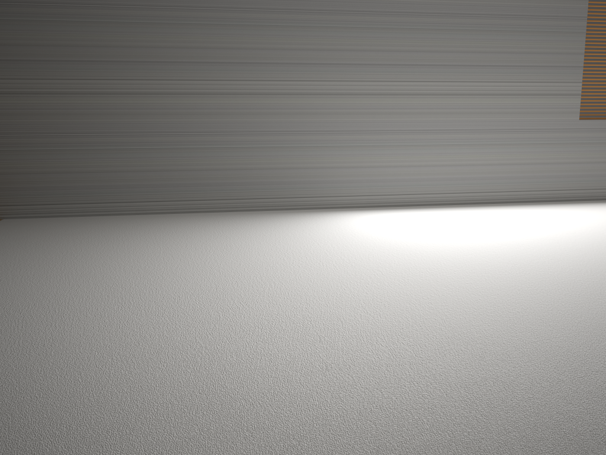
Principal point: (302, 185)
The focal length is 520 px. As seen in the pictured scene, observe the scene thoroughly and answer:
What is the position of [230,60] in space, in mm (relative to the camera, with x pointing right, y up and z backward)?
(-518, 891, -3737)

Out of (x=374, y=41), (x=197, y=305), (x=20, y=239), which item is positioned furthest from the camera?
(x=374, y=41)

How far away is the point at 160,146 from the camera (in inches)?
148

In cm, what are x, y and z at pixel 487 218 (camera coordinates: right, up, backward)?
(129, -23, -366)

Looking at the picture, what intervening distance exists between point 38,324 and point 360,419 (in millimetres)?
1256

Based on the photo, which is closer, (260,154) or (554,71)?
(260,154)

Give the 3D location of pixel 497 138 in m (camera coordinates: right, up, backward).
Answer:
(1.54, 0.37, -4.14)

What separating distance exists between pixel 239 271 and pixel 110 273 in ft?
2.01

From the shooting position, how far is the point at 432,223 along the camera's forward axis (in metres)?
3.53

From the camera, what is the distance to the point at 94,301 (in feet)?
7.01

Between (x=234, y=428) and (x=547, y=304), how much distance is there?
1402 millimetres

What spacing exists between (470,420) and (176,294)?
1.31 meters

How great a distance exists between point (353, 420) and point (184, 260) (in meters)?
1.57

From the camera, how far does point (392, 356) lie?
1.66 meters

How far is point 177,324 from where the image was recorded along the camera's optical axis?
1.90 metres

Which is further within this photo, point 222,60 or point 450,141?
point 450,141

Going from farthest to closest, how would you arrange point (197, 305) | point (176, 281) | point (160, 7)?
point (160, 7)
point (176, 281)
point (197, 305)

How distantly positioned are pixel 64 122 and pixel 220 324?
2.39m

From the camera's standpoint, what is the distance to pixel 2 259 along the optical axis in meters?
2.72

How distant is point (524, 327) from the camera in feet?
6.15

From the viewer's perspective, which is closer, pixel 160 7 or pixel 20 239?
pixel 20 239

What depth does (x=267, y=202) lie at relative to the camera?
393cm

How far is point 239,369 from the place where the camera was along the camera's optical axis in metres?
1.58
